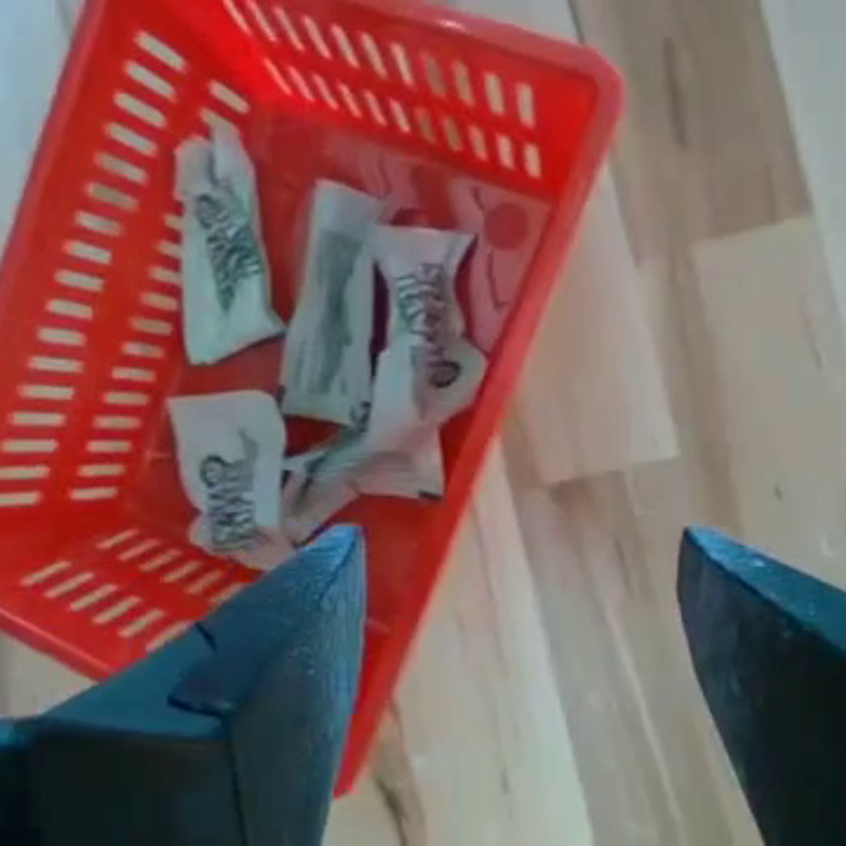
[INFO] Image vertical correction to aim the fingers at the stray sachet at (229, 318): up
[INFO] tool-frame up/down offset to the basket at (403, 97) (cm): up: 6
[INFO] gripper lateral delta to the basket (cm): left: 2
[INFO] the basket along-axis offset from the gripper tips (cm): 10
